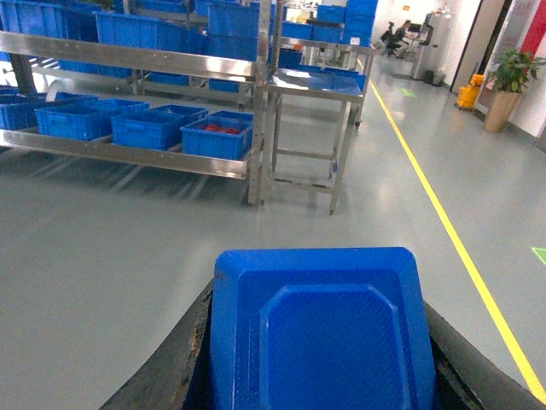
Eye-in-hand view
So is the point at x=396, y=331 further from the camera than 0.1 m, would you say? True or false? Answer: False
How far does the point at x=224, y=160 lie from the point of view of this shot, in m? Digits only. Answer: 1.977
Which of the point at x=125, y=42 and the point at x=351, y=295 is at the front, depth-wise? Answer: point at x=351, y=295
